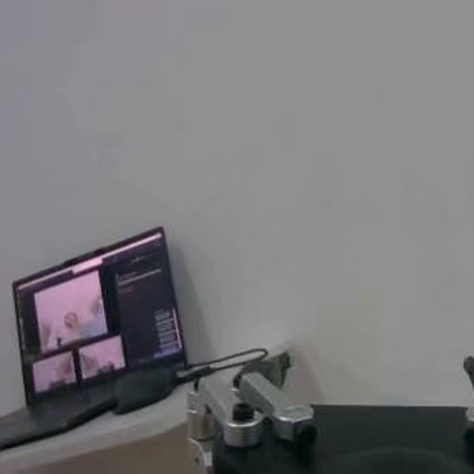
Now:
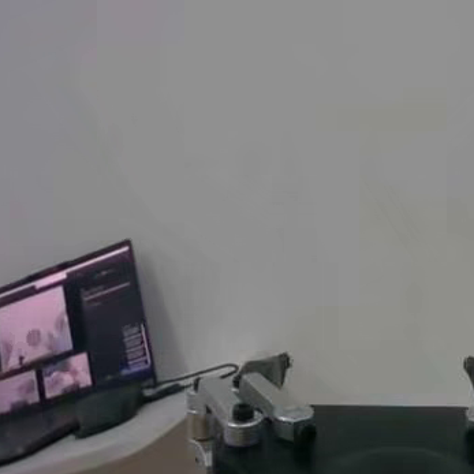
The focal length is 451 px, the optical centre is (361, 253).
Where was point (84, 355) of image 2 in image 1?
[118, 338]
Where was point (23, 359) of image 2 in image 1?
[61, 341]
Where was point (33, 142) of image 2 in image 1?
[71, 132]
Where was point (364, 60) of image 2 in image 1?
[393, 50]
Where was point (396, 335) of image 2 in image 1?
[423, 324]
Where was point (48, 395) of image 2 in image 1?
[84, 376]
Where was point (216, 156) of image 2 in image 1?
[246, 145]
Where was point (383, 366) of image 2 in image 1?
[409, 355]
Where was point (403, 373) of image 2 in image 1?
[429, 362]
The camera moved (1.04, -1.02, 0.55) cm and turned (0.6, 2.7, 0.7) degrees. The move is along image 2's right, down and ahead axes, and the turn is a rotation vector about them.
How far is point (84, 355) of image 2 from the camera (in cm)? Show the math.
Match in image 1: (118, 338)
Lens distortion: small
Without the rotation = (118, 338) rotated by (-0.6, -2.7, -0.7) degrees = (90, 348)
Disparity in y = 348 - 355 = -7 px, too small to triangulate
Estimated depth: about 78.7 cm
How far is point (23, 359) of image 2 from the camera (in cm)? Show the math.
Match in image 1: (61, 341)
Lens distortion: small
Without the rotation = (61, 341) rotated by (-0.6, -2.7, -0.7) degrees = (30, 353)
Disparity in x = 30 - 23 = 7 px, too small to triangulate
Estimated depth: about 81.5 cm
